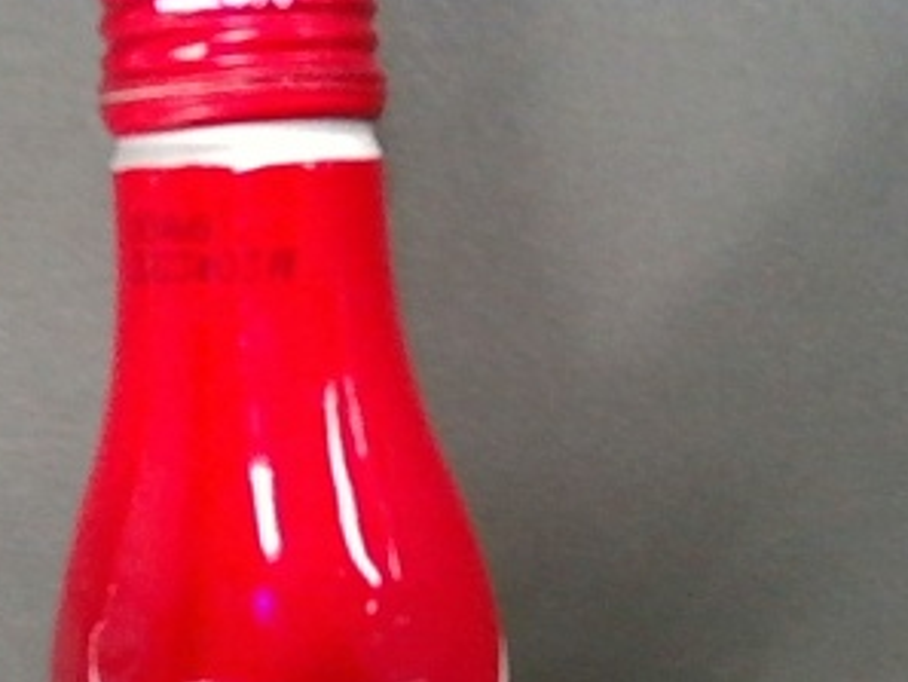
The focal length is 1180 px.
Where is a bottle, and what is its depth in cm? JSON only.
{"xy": [279, 668], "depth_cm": 10.5}
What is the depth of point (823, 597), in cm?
15.3
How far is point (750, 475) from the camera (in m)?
0.15
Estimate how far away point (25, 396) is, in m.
0.15
